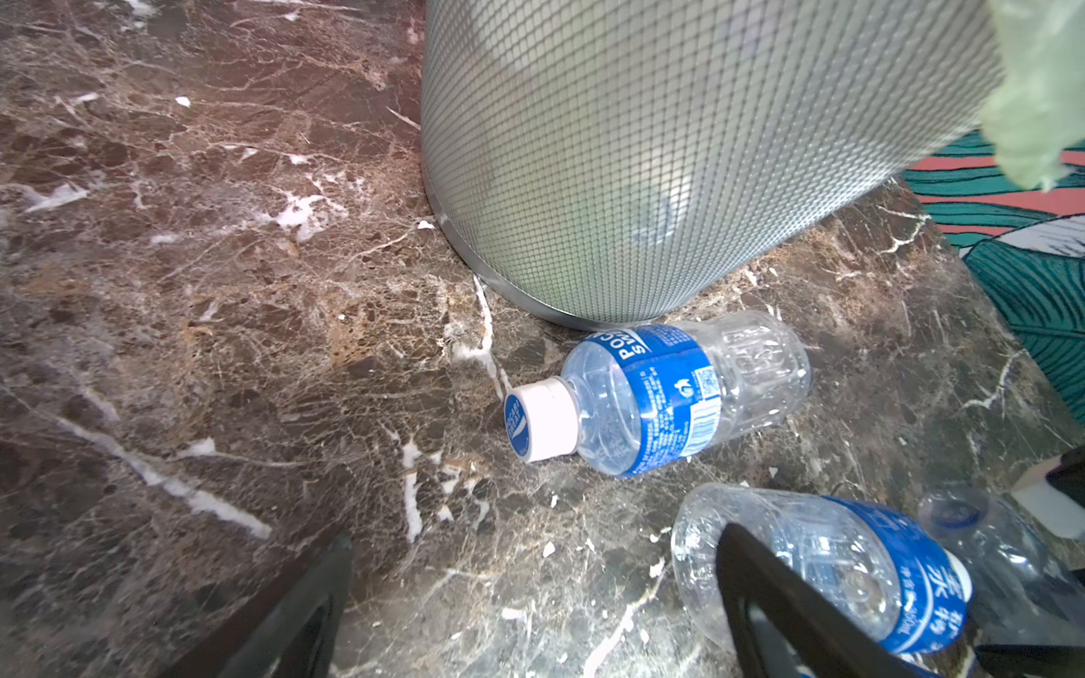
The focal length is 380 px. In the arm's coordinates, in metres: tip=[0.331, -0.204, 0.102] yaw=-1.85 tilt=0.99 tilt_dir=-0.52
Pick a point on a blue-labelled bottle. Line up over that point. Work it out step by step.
Blue-labelled bottle: pixel (663, 399)
Going straight down, the gripper lands at: (457, 542)
Gap right in the picture ~ 0.068 m
Gap up in the picture ~ 0.049 m
Picture right, in the arm's axes = (cos(yaw), sin(yaw)) = (cos(-1.85), sin(-1.85)) = (-0.276, -0.961)
Picture up, in the arm's axes = (-sin(yaw), cos(yaw)) = (0.961, -0.276)
Move = gap right * picture right + gap up * picture up = 0.068 * (-0.276, -0.961) + 0.049 * (0.961, -0.276) = (0.028, -0.079) m
Target = tip + move = (0.331, -0.204) + (0.028, -0.079) = (0.359, -0.283) m
Distance to move = sqrt(0.028**2 + (-0.079)**2) = 0.084 m
Lined up before the move (within 0.02 m)? 0.084 >= 0.02, so no
